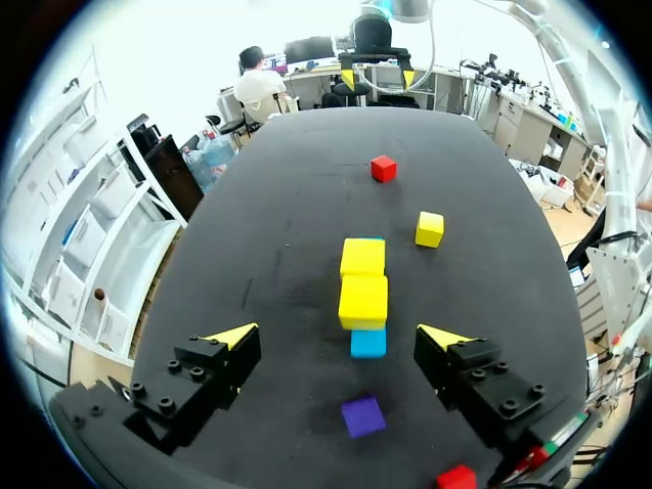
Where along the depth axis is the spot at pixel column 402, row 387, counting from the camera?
0.162 meters.

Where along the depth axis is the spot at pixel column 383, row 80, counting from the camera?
1.991 meters.

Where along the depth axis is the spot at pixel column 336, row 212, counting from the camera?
0.309 meters.

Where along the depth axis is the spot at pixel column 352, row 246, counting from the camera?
0.159 meters.

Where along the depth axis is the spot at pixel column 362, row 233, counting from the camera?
0.278 meters.

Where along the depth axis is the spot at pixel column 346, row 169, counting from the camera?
0.373 meters.

